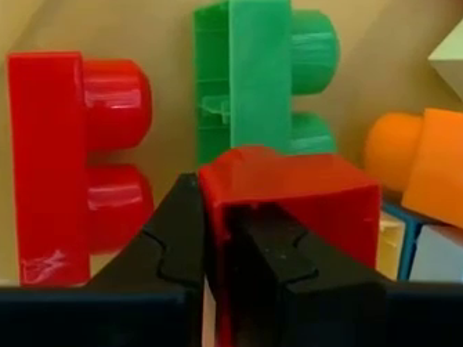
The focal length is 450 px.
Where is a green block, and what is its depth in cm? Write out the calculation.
Pixel: (267, 46)
Opposite edges: (196, 80), (330, 77)
Span in the image = √((330 − 196)² + (80 − 77)²) = 134 px
Real span ≈ 3.9 cm
Distance from the camera = focal length × real span ÷ span in the image = 450 × 3.9 ÷ 134 = 13.1 cm
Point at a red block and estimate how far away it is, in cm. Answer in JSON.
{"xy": [79, 100], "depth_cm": 11.3}
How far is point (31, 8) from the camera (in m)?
0.143
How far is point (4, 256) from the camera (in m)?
0.150
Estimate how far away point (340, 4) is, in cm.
15.7
